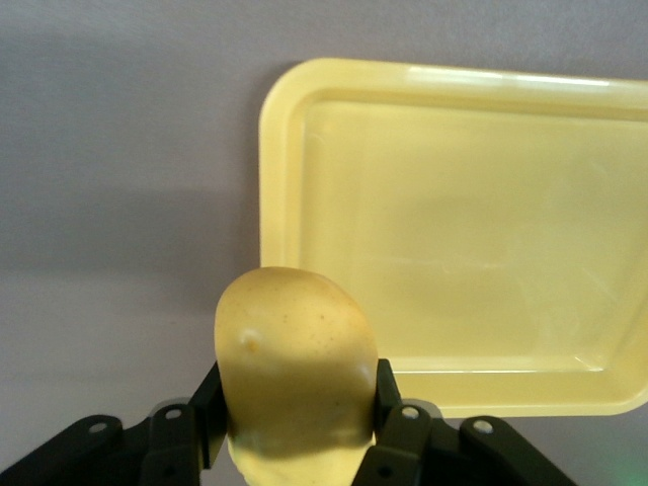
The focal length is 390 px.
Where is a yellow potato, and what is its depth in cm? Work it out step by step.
Position in the image: (298, 354)
Edges: (221, 376), (375, 376)
Apparent span = 375 - 221 = 154 px
Actual span ≈ 5.2 cm
Distance = focal length · actual span / apparent span = 390 · 5.2 / 154 = 13.2 cm
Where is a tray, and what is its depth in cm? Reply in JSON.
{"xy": [471, 201], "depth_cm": 26.3}
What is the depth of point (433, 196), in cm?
25.9
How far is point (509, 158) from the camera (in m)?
0.253
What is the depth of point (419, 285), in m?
0.289
